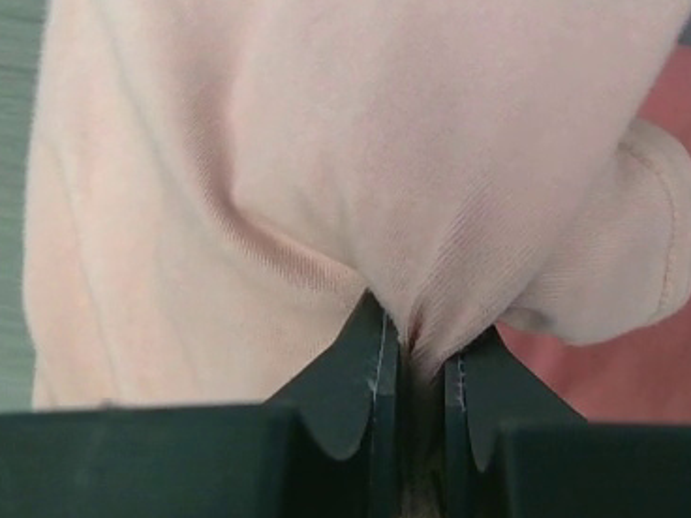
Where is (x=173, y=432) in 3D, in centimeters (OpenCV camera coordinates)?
(-0.8, 0.8, 3.6)

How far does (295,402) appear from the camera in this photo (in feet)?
0.290

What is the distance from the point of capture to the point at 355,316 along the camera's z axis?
124mm

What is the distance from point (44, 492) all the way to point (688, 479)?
0.095 feet

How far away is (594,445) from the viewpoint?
3.6 cm

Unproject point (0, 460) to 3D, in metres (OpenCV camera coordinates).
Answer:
(-0.016, 0.009, 0.036)

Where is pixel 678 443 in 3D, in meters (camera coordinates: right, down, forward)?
(0.015, 0.009, 0.033)

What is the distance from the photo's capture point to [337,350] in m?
0.107

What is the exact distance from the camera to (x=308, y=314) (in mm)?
136

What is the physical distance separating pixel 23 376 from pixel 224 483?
345 mm

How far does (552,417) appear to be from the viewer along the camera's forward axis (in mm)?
81

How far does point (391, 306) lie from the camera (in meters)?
0.108

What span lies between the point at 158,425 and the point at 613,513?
2.2cm

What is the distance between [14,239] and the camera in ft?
1.183

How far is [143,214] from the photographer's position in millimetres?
179

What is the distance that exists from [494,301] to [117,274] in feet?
0.355

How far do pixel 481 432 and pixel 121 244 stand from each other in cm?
12.9
